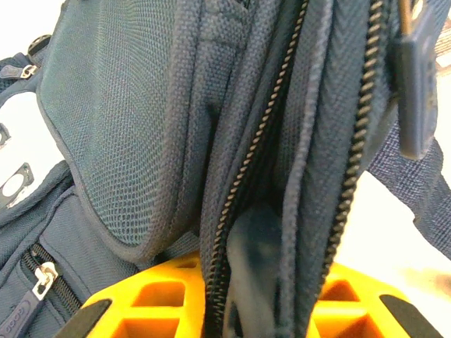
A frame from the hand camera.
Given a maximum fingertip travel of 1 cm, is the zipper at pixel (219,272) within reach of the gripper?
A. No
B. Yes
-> A
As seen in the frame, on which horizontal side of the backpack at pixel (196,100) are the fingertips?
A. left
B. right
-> B
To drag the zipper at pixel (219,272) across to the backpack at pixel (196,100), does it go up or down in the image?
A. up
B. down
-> A
